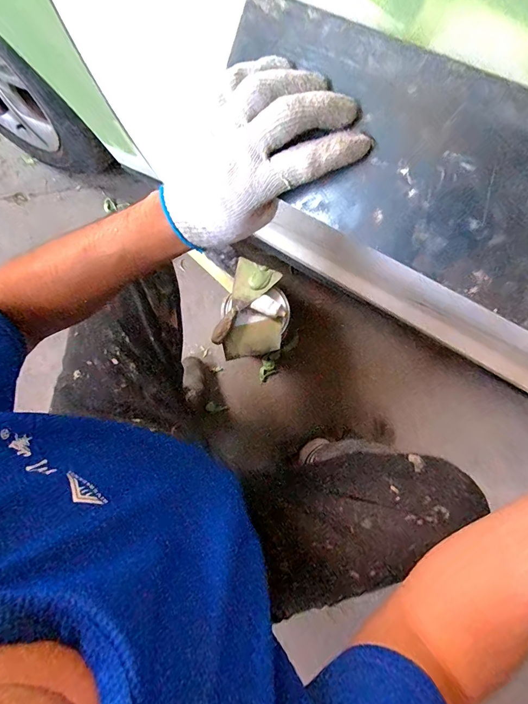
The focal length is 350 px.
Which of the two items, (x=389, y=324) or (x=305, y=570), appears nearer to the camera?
(x=305, y=570)

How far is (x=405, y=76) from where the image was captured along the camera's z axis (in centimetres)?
21.2

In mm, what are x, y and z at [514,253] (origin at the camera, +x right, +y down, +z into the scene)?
(158, -62, 225)

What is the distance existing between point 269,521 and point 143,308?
0.340 m

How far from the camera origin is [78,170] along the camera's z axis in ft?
2.721

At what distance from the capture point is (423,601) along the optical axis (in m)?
0.306

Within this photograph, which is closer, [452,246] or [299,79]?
[299,79]

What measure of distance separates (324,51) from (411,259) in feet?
0.483

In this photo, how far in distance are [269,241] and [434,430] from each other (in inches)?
21.86

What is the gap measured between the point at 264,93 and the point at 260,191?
5.6cm

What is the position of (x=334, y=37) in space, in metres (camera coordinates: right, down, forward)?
(0.045, -0.200, 0.218)

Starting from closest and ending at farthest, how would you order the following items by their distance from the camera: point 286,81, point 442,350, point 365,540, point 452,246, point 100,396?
point 286,81 < point 452,246 < point 365,540 < point 100,396 < point 442,350

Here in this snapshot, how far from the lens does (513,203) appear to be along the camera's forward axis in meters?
0.216

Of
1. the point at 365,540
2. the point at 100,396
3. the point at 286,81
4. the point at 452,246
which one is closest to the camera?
the point at 286,81

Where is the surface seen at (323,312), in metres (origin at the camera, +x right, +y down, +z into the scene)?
(0.145, -0.098, 0.868)

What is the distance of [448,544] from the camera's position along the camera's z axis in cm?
31.8

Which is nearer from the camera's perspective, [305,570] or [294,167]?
[294,167]

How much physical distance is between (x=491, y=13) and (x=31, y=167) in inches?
40.28

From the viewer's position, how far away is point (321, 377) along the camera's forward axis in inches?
34.86

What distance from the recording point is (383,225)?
0.811ft

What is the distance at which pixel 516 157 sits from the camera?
20.8 centimetres

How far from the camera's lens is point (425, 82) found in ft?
0.687

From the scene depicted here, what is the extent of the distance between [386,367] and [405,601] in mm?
589
